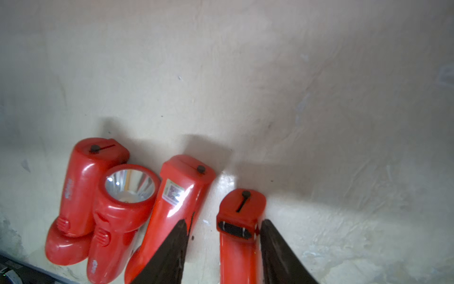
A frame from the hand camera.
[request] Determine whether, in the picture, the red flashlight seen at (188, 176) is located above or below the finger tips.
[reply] above
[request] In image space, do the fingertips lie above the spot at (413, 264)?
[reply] yes
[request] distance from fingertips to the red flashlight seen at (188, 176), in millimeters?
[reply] 40
